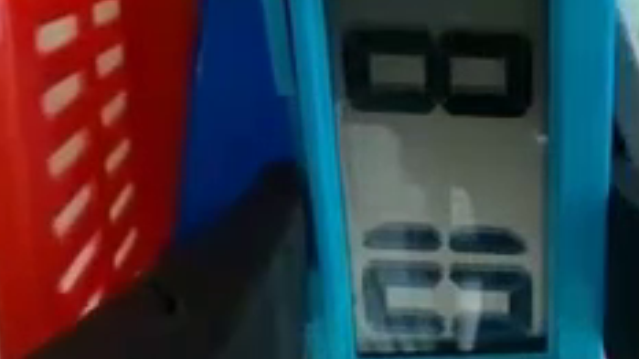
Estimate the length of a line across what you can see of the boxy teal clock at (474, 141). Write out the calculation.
Physical size ≈ 3.1 cm
Edge pixels: (304, 147), (611, 138)
Size in the image = √((611 − 304)² + (147 − 138)²) = 307 px
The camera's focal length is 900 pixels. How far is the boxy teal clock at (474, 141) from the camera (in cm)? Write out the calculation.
Distance from the camera = focal length × physical size ÷ size in the image = 900 × 3.1 ÷ 307 = 9.1 cm
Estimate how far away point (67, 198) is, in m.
0.105
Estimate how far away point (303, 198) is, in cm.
9.4
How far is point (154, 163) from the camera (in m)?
0.138
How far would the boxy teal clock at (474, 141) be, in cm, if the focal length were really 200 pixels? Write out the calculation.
Distance from the camera = focal length × physical size ÷ size in the image = 200 × 3.1 ÷ 307 = 2.0 cm
